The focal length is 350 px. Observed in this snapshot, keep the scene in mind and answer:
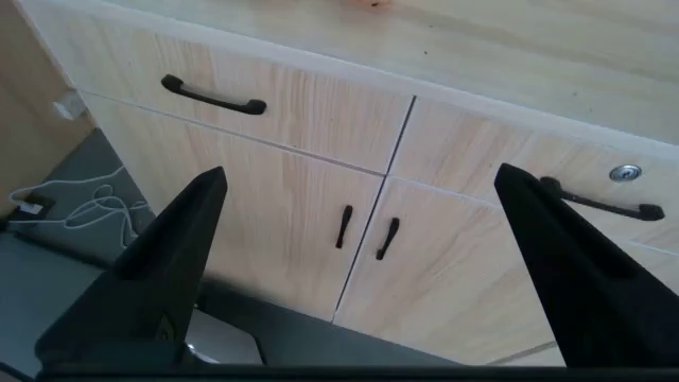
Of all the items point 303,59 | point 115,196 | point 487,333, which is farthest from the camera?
point 115,196

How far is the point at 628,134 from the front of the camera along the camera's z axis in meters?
0.36

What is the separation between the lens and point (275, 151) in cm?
47.1

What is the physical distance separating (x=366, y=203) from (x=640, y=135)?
1.081 ft

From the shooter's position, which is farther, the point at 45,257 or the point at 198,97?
the point at 45,257

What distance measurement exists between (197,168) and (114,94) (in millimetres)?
164

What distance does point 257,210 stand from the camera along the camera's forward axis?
66.2 cm

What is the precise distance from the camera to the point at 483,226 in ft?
1.66

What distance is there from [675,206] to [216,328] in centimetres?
87.8

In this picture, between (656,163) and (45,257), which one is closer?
(656,163)

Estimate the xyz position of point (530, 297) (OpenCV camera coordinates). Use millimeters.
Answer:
(381, 212, 679)

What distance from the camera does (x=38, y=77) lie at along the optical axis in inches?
47.27

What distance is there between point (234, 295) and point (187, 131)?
767 millimetres

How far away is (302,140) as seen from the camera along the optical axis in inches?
17.21

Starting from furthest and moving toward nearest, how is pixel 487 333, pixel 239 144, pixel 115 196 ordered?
pixel 115 196 → pixel 487 333 → pixel 239 144

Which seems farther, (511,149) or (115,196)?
(115,196)

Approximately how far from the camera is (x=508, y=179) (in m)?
0.12

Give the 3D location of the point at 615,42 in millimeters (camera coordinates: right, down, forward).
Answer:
(358, -191, 442)

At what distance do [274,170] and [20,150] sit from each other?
4.122 ft

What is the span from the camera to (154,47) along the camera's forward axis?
14.74 inches

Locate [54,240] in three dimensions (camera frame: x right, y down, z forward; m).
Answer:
(-1.002, 0.176, 1.213)

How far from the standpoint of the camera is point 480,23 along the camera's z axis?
1.421ft

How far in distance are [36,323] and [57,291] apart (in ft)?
0.31
